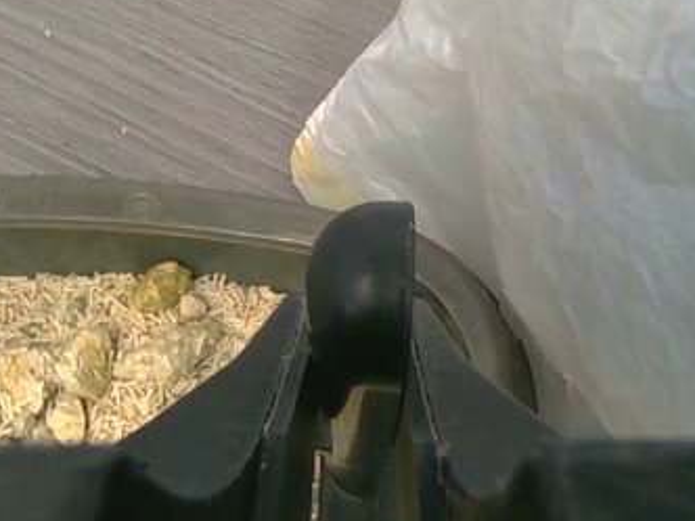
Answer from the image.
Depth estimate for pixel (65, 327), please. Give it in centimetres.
30.6 centimetres
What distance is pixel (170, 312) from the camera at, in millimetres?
314 millimetres
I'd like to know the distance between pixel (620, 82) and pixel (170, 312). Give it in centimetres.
20.9 centimetres
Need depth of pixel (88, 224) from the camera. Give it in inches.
9.2 inches
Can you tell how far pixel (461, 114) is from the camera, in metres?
0.240 metres
